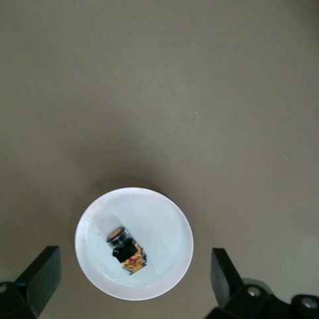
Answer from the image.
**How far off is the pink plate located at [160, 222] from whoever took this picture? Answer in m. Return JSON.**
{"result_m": 0.413}

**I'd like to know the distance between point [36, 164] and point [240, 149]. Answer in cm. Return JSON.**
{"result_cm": 32.5}

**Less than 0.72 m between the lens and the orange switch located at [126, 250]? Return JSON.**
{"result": true}

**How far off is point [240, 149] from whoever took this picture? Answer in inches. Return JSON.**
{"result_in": 16.0}

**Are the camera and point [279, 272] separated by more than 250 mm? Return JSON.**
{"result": true}

